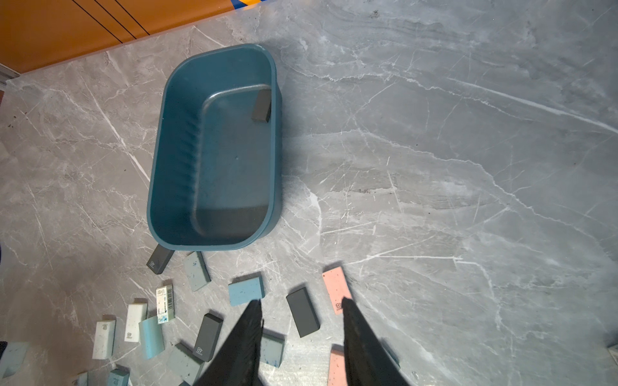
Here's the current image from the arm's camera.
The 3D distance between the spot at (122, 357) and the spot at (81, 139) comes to 0.369 m.
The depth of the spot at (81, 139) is 0.414 m.
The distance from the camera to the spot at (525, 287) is 0.220 m.
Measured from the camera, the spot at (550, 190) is 0.232 m away.
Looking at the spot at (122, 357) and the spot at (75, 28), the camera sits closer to the spot at (122, 357).
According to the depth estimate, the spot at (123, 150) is 0.384 m from the camera.
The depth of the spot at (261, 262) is 0.287 m.
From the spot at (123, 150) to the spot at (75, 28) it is 0.293 m.
